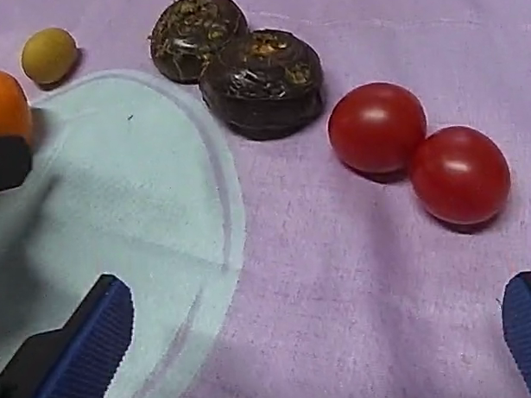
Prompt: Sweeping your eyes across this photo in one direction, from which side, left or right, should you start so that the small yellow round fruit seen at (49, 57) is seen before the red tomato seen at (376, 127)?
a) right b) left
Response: b

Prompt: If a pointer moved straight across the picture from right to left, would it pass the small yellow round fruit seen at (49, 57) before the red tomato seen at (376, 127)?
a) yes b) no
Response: b

